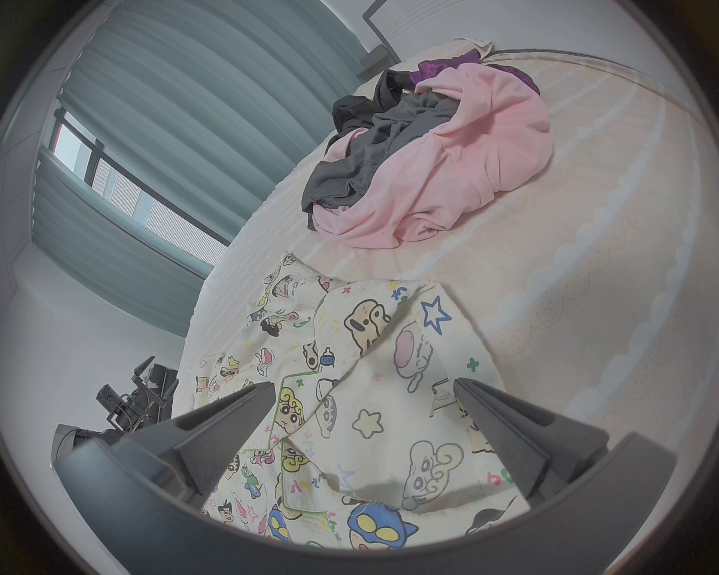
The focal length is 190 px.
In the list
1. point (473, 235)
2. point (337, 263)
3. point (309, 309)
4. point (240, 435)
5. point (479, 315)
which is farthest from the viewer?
point (337, 263)

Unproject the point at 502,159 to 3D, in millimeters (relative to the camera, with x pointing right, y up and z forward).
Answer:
(125, 111, 123)

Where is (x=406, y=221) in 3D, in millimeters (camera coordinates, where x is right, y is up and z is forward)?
(49, 67, 186)

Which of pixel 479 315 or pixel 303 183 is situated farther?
pixel 303 183

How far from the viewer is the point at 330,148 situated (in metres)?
0.280

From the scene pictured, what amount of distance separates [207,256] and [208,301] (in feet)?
3.494

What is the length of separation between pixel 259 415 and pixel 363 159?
0.968 ft

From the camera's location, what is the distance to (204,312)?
2.422ft

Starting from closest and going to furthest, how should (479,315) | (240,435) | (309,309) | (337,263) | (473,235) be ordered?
(240,435) < (479,315) < (473,235) < (309,309) < (337,263)

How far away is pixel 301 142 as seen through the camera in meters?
1.107

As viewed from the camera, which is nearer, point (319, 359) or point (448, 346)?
point (448, 346)

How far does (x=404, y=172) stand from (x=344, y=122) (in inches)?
13.74

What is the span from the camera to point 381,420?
0.410ft

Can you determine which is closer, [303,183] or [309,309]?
[309,309]

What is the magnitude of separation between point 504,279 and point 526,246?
1.34 inches

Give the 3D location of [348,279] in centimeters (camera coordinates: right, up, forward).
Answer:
(-1.1, 1.0, 22.0)

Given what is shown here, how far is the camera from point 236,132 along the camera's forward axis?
36.01 inches

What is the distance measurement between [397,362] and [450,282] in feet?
0.249

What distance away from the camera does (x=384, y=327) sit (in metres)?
0.145

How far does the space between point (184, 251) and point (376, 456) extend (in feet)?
6.741

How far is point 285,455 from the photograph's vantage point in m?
0.147

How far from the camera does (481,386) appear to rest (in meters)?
0.071

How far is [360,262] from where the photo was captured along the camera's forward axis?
0.222 metres
